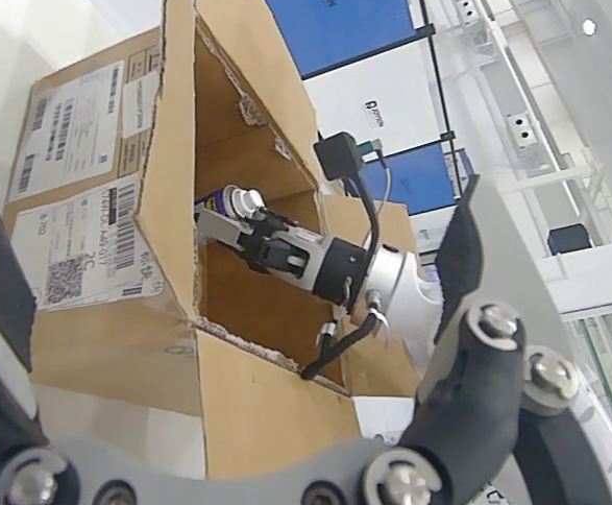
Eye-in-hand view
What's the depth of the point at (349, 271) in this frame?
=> 43 centimetres.
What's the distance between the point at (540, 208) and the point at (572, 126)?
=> 121 centimetres.
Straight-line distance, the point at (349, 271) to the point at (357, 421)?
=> 15 centimetres.
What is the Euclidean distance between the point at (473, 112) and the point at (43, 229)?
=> 708 centimetres.
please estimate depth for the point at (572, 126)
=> 697 centimetres.
